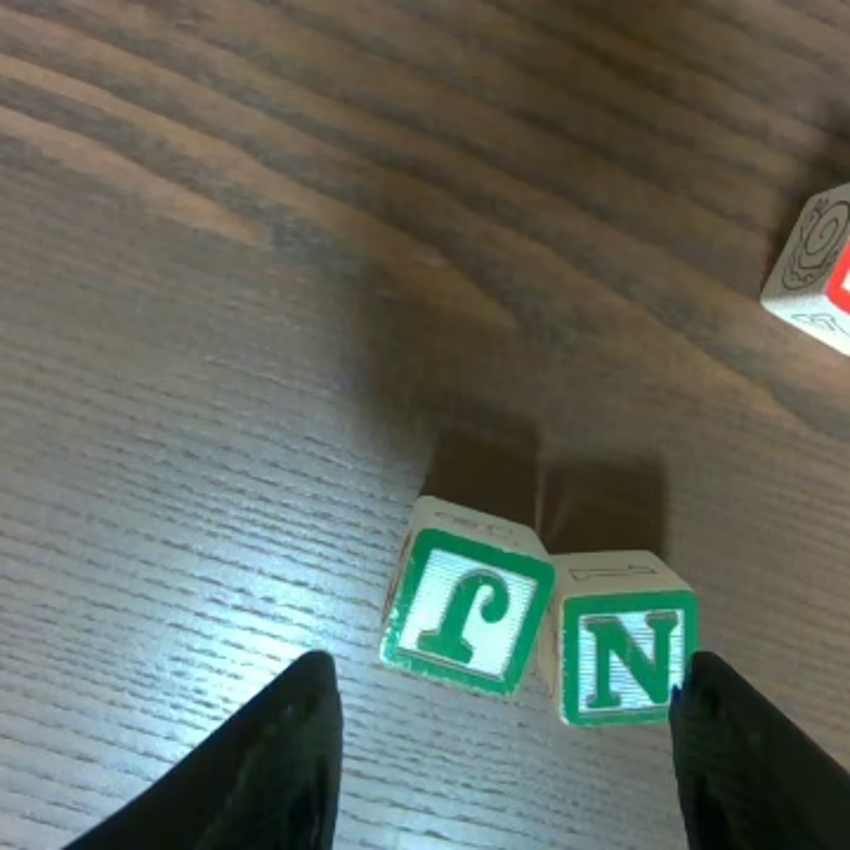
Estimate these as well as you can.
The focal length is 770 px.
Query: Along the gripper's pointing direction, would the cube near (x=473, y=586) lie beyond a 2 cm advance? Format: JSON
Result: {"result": true}
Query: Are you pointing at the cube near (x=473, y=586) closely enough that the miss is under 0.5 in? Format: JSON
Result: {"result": false}
